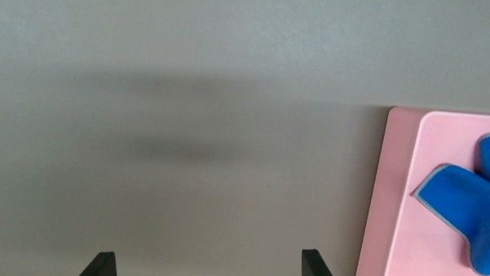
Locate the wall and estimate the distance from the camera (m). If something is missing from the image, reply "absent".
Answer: absent
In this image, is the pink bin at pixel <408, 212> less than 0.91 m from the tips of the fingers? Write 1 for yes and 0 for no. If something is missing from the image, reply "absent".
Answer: 1
